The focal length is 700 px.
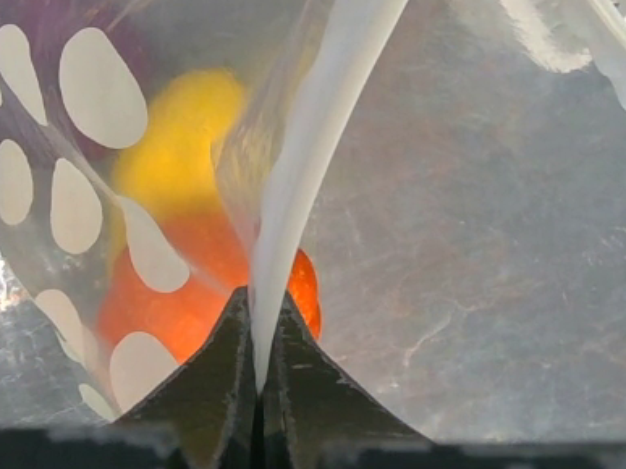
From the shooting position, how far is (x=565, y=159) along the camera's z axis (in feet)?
1.267

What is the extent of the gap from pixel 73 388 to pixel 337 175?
0.170 metres

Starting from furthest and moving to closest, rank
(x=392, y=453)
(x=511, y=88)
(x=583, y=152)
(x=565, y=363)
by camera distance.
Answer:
1. (x=565, y=363)
2. (x=583, y=152)
3. (x=511, y=88)
4. (x=392, y=453)

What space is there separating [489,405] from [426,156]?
0.527 ft

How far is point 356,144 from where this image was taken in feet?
1.144

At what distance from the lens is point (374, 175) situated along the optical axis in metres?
0.357

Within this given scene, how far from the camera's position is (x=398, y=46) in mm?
340

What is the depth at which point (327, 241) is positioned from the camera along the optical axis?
360 millimetres

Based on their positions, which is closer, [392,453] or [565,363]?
[392,453]

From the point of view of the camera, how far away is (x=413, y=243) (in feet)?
1.231

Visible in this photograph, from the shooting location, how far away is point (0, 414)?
0.338m

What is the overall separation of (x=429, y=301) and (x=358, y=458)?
36.2cm

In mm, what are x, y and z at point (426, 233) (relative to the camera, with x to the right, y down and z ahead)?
(59, -1, 376)

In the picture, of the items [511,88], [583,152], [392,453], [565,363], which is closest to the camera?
[392,453]

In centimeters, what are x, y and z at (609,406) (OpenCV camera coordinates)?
(18.4, 10.7, 45.1)

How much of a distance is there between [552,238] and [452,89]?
0.108m

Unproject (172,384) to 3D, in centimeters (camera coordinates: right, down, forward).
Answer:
(-1.9, 2.0, 9.2)

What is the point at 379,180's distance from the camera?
0.358m

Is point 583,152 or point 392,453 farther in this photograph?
point 583,152

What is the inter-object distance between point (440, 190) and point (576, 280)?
108 millimetres

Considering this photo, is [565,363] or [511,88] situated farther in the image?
[565,363]

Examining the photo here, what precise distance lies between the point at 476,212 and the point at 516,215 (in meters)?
0.025

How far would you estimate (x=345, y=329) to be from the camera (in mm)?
379
